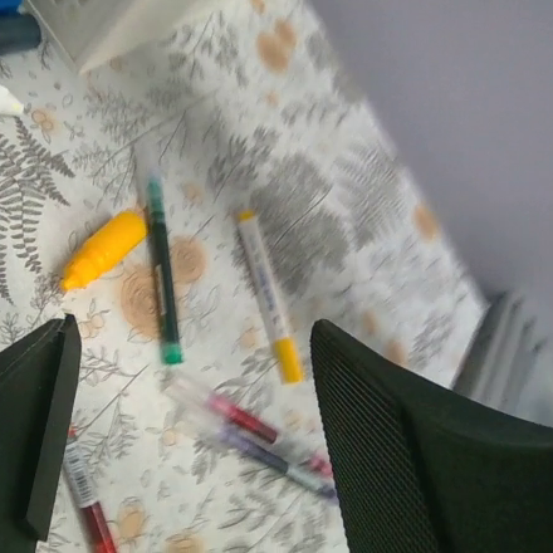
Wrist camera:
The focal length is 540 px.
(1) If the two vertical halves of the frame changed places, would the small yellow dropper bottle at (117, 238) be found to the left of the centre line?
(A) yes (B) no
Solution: (B) no
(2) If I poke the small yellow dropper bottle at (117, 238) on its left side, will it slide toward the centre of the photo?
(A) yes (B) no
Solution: (A) yes
